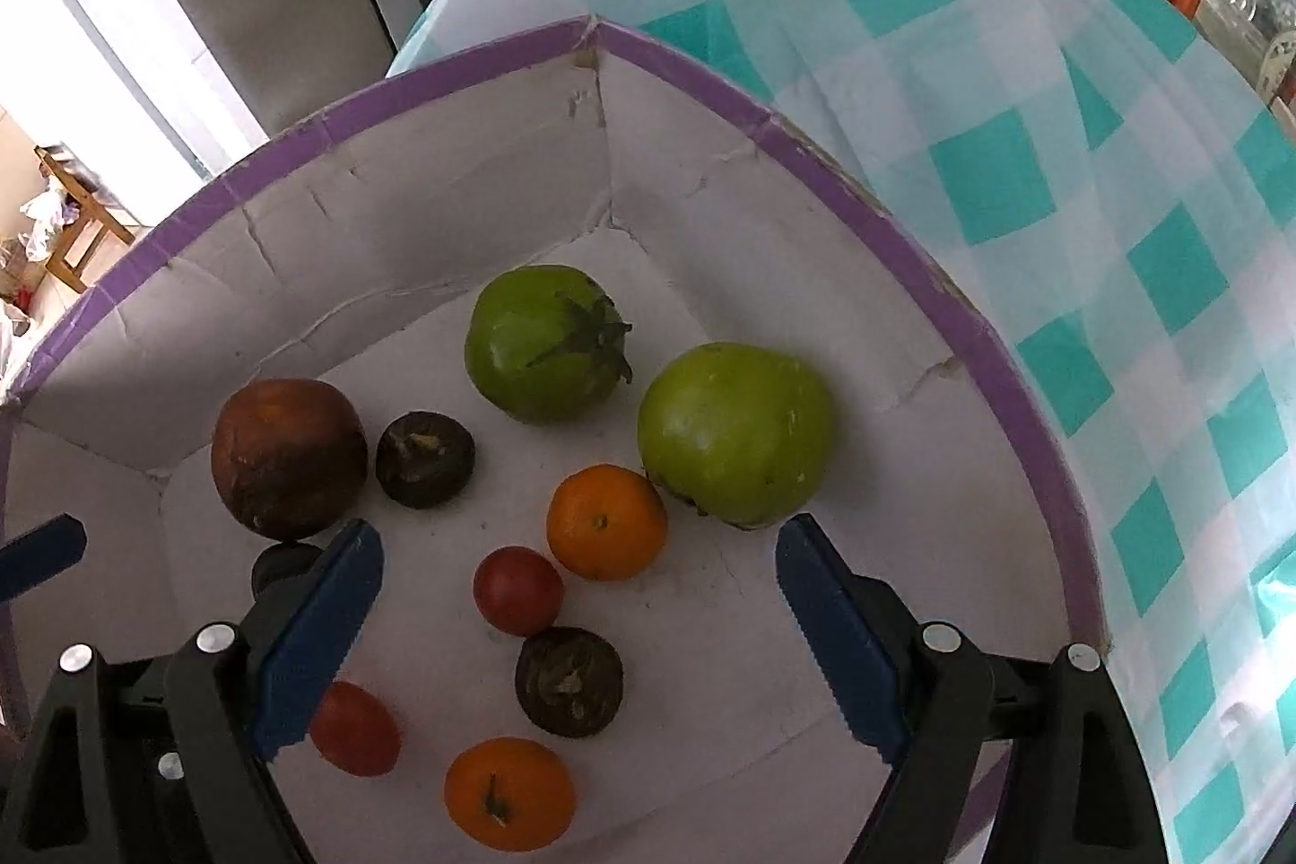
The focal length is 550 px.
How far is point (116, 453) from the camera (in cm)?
20.2
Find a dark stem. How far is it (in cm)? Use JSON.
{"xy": [589, 332], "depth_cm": 18.5}
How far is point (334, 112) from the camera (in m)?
0.158
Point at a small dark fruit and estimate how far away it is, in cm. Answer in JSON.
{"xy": [424, 458], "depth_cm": 20.2}
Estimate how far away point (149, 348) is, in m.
0.178
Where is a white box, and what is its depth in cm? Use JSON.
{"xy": [418, 213], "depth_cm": 20.6}
